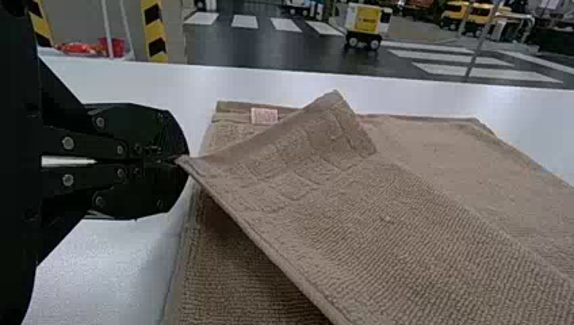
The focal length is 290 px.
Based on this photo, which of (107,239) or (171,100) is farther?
(171,100)

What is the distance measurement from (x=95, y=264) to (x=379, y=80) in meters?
0.484

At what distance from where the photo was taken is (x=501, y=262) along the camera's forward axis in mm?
176

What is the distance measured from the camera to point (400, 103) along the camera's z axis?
0.426 metres

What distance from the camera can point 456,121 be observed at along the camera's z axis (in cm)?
36.7

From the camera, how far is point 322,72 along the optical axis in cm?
367.6

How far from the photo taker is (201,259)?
0.163m

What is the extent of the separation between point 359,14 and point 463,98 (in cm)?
504.4

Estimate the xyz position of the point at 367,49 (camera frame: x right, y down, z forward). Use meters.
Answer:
(1.433, -1.996, 5.209)

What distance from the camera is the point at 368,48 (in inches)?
206.06

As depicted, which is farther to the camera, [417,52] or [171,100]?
[417,52]

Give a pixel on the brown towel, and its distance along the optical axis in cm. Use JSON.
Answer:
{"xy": [393, 224], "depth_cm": 19.5}

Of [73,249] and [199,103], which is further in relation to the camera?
[199,103]

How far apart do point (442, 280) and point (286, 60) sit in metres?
4.153

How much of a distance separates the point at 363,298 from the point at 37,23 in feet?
7.605

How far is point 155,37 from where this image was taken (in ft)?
5.956

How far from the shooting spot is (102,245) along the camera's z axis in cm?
17.2

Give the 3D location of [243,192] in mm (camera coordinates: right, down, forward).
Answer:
(-30, 22, 200)
